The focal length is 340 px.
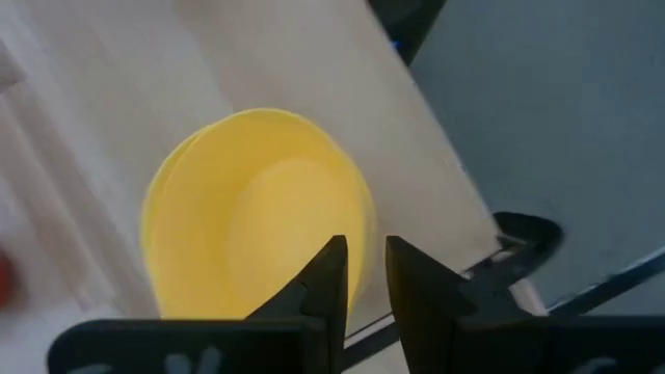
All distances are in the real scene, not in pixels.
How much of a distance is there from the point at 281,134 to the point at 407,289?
0.393 ft

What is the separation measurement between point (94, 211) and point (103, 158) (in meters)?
0.060

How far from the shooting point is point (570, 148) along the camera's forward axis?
3.960 ft

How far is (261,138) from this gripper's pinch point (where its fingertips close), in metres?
0.099

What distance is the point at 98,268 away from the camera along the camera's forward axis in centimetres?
37.5

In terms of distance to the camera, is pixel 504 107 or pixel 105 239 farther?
pixel 504 107

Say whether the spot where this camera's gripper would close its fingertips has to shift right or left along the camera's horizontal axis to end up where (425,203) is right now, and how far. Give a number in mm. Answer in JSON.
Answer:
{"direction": "right", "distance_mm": 50}

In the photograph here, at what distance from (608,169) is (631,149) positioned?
0.355 feet

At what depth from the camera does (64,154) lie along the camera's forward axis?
1.227 feet

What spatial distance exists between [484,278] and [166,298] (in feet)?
0.556

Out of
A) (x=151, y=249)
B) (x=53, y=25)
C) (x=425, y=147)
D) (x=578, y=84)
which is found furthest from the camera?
(x=578, y=84)

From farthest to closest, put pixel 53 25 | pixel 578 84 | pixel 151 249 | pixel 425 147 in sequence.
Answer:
pixel 578 84 → pixel 53 25 → pixel 425 147 → pixel 151 249

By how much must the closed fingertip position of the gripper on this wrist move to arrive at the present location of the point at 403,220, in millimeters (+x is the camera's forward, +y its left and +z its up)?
(112, -36, -2)

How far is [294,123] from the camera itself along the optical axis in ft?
0.560

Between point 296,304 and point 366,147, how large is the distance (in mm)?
168

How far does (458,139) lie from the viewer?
1226mm

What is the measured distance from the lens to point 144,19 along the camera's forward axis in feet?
0.731

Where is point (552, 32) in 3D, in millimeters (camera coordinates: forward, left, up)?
(1208, -792, 565)

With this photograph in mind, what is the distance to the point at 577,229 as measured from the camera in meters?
1.209

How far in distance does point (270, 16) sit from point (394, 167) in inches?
5.06

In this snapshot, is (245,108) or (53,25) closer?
(245,108)

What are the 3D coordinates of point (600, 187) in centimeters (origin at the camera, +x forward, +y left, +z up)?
(120.3, -96.1, 0.5)

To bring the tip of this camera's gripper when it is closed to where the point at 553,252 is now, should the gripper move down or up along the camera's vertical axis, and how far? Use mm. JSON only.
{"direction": "down", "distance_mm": 43}

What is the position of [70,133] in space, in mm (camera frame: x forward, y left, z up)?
(374, 294, 62)

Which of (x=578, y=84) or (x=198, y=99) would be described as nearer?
(x=198, y=99)

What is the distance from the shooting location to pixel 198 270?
187mm

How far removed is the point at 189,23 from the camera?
0.222 meters
